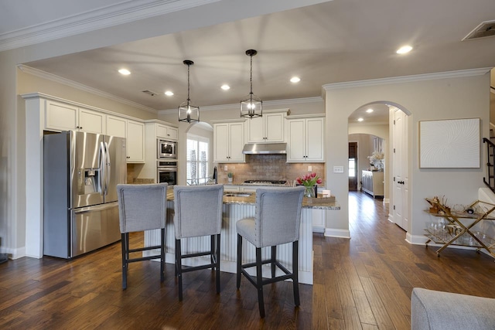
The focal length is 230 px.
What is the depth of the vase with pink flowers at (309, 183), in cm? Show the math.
Edges: (295, 182), (322, 182)
Real span ≈ 29.2 cm
Span in the image = 322 − 295 = 27 px
Depth = focal length × real span / span in the image = 230 × 29.2 / 27 = 248.7 cm
